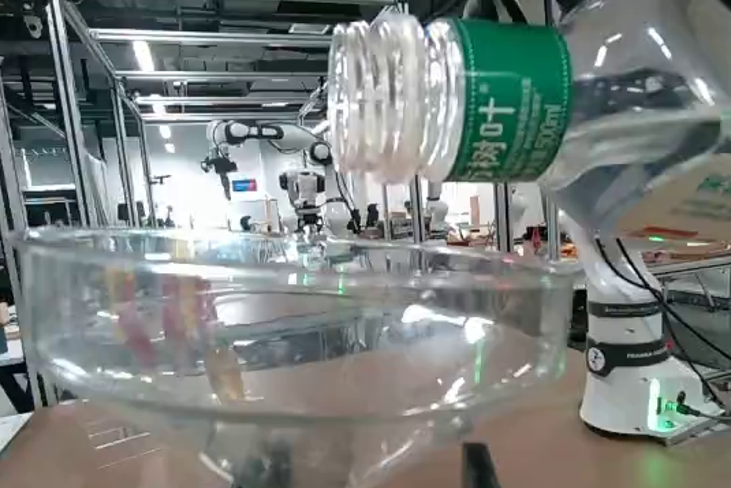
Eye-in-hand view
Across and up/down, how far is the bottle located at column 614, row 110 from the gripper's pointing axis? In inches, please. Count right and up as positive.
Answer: [3.5, 4.5]
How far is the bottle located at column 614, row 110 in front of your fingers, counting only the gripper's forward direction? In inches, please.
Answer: 2.6
